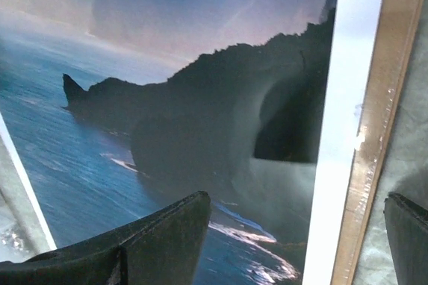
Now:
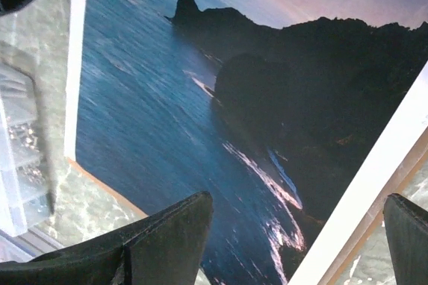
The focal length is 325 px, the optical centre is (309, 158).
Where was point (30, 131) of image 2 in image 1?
[14, 235]
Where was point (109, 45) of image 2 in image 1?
[36, 149]
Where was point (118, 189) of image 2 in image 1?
hidden
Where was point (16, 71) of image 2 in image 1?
out of view
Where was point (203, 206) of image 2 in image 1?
on the gripper
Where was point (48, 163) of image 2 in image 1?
hidden
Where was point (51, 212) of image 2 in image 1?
out of view
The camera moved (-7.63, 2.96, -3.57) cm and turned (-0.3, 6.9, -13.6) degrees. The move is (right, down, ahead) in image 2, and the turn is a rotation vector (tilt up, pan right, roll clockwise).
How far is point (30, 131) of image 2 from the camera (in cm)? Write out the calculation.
In image 1: (14, 235)
Lens distortion: too large to triangulate
Depth by eye ≈ 35.4 cm
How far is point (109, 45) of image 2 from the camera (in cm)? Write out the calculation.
In image 1: (36, 149)
Lens distortion: too large to triangulate
Depth by eye ≈ 26.7 cm
